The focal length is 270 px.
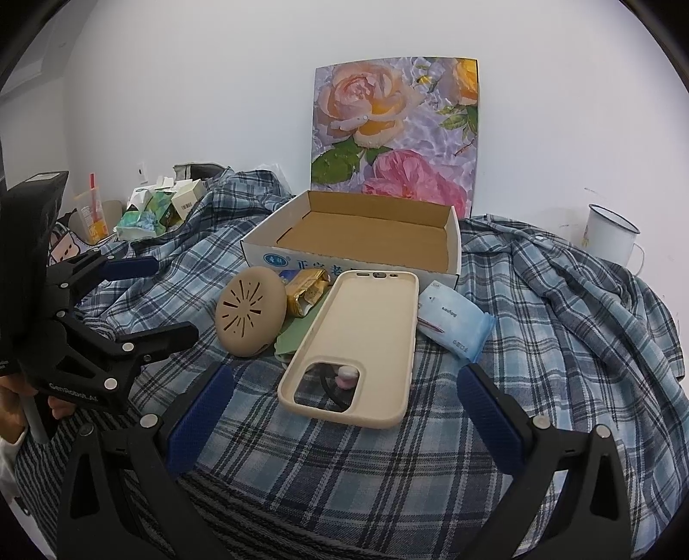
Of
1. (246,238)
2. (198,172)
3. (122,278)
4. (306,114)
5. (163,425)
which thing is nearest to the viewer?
(163,425)

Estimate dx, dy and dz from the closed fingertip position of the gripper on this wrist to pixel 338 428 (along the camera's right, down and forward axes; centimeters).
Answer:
(-0.5, 5.4, 2.5)

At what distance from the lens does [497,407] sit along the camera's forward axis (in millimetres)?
71

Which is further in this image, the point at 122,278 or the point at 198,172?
the point at 198,172

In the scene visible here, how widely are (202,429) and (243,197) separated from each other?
0.466 meters

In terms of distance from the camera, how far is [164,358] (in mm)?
120

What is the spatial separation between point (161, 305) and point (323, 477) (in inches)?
10.81

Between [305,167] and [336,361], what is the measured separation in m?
0.471

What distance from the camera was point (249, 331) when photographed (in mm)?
196

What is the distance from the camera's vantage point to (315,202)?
417 millimetres

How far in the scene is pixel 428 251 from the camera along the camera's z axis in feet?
1.068

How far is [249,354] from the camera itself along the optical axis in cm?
19.6

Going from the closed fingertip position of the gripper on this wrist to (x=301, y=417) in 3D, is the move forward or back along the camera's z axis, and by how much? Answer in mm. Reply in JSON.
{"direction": "forward", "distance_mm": 31}

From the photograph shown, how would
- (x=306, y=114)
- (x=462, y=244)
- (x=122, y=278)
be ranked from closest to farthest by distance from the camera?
1. (x=122, y=278)
2. (x=462, y=244)
3. (x=306, y=114)

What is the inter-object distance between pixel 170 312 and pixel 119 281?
151 mm

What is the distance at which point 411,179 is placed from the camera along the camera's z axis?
1.265ft

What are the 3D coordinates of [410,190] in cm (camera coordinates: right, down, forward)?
(10.4, -15.6, 39.4)

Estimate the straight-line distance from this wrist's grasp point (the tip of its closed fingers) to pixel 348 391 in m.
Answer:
0.038

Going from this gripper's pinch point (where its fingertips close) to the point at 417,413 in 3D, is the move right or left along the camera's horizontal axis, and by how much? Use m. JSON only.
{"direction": "right", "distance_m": 0.047}

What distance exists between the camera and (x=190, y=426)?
2.55 inches

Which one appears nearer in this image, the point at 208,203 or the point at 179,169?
the point at 208,203

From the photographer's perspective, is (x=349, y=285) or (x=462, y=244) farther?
(x=462, y=244)

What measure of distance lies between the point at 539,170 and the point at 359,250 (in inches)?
14.06

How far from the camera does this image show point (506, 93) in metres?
0.285

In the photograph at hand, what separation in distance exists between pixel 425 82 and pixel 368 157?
16.5 cm

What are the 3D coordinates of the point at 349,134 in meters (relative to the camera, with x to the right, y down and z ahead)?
(0.008, -0.264, 0.402)

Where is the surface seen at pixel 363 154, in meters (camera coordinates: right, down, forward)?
(0.032, -0.224, 0.405)
